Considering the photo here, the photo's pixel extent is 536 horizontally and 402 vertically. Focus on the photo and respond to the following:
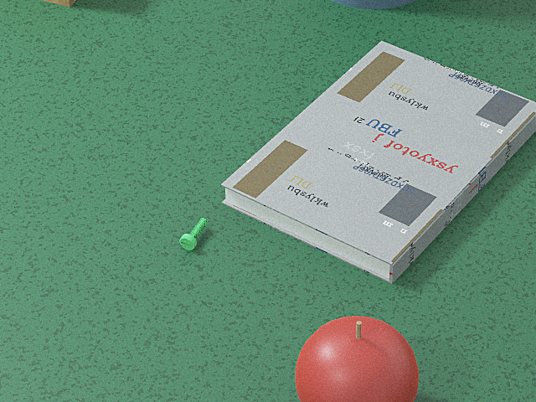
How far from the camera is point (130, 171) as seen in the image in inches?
39.40

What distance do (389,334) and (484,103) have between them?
24.7cm

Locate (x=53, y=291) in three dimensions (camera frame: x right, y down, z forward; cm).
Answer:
(-11.9, 5.0, 92.5)

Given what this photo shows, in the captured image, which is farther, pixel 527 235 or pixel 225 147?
pixel 225 147

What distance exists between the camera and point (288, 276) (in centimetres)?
93.1

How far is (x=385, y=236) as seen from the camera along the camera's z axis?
933 mm

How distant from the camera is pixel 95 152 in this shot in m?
1.015

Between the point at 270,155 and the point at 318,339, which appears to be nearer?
the point at 318,339

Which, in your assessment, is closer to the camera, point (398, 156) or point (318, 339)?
point (318, 339)

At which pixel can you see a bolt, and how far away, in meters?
(191, 238), 0.942 meters

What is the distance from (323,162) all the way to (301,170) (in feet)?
0.048

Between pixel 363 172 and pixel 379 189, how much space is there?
0.018 metres

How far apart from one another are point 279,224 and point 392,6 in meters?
0.233

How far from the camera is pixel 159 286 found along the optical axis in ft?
3.038

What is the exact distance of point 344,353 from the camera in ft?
2.659

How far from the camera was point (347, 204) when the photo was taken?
953mm

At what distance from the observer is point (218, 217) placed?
38.14 inches

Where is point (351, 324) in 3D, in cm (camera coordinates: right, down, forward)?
(4.1, 6.1, 82.5)
